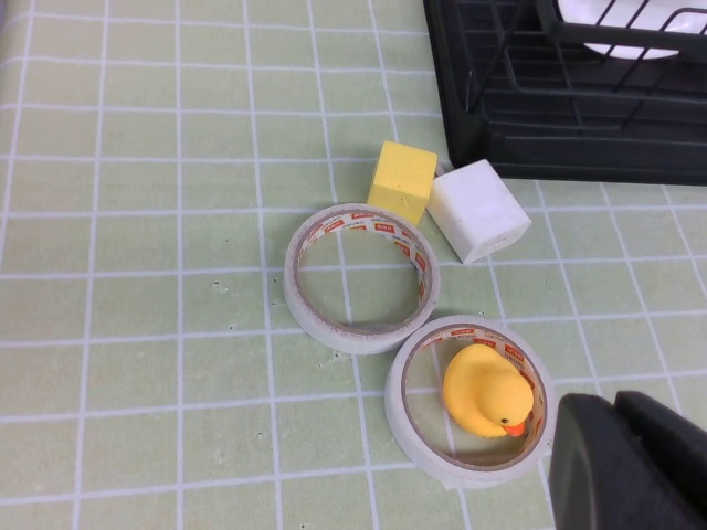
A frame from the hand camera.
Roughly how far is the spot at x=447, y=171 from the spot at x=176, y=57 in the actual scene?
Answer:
21.5 cm
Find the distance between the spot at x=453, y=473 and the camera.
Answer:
35.5 cm
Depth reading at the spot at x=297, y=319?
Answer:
39.6 cm
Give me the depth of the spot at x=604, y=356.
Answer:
42.1 cm
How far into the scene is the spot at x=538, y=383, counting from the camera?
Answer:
38.1 cm
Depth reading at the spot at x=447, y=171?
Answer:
47.7 cm
